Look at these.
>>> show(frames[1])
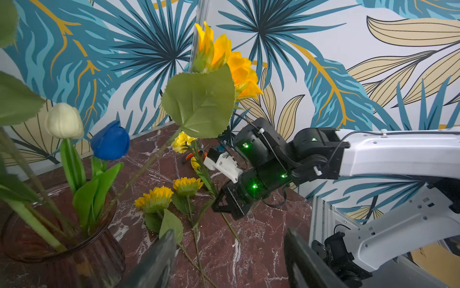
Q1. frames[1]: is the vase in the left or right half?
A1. left

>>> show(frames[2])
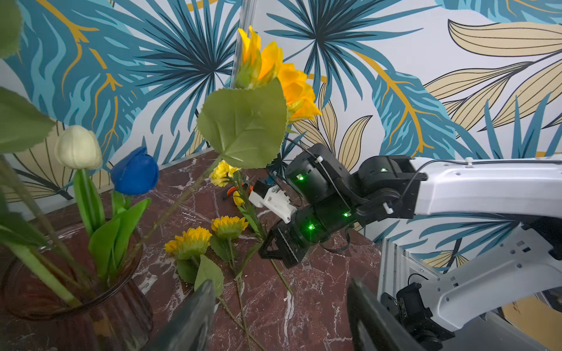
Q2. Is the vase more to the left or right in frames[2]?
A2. left

